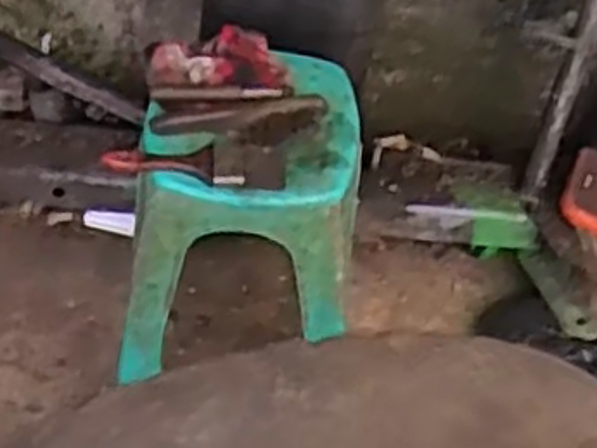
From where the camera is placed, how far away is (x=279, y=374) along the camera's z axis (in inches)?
15.34

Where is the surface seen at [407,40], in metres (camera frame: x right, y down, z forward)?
(0.163, -0.276, 1.678)

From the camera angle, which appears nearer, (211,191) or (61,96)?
(211,191)

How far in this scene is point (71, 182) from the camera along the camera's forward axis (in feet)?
5.286

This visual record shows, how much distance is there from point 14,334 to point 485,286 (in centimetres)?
72.3

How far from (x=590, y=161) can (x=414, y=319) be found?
1.120 feet

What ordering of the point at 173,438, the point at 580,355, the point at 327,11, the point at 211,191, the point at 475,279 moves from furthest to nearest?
the point at 475,279 → the point at 580,355 → the point at 327,11 → the point at 211,191 → the point at 173,438

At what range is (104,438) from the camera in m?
0.368

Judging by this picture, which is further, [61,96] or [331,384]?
[61,96]

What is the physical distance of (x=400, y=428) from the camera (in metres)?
0.376

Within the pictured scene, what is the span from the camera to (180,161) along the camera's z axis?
1.173 metres

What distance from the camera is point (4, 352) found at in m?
1.526

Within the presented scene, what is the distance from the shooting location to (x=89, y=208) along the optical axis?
64.38 inches

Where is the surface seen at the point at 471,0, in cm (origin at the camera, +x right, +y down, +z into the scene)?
(25.0, -32.3, 162.6)

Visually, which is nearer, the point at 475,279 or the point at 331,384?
the point at 331,384

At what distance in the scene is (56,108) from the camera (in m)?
1.614

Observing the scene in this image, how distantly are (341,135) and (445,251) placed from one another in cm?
57.8

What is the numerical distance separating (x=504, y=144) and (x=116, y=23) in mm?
655

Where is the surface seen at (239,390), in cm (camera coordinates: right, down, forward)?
(-2.1, 5.9, 38.1)

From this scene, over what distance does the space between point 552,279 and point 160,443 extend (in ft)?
4.149

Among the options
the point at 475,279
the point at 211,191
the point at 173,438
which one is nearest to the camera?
the point at 173,438

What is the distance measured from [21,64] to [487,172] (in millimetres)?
713

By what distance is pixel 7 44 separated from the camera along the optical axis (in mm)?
1477
